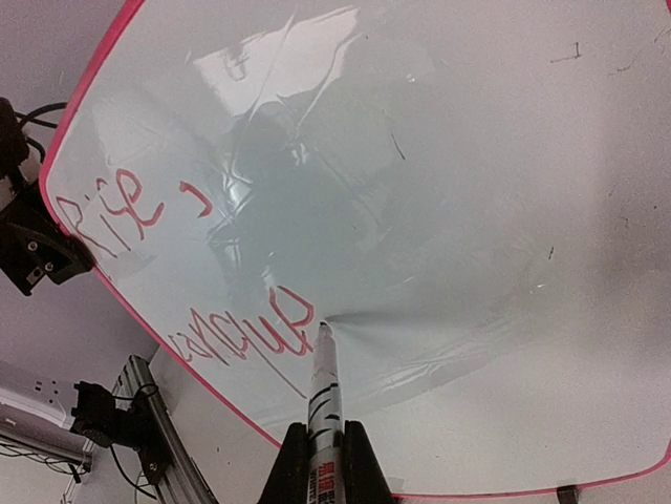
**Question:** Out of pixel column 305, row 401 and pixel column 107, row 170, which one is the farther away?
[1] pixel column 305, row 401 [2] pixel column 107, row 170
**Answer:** [1] pixel column 305, row 401

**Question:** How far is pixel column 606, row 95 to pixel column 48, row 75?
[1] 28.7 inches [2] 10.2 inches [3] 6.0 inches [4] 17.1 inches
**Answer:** [1] 28.7 inches

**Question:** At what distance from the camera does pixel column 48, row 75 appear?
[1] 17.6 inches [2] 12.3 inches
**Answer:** [1] 17.6 inches

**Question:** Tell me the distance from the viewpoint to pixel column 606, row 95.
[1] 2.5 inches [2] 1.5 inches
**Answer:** [1] 2.5 inches

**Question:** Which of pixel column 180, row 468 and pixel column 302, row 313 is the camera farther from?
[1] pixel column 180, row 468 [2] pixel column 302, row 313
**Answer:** [1] pixel column 180, row 468

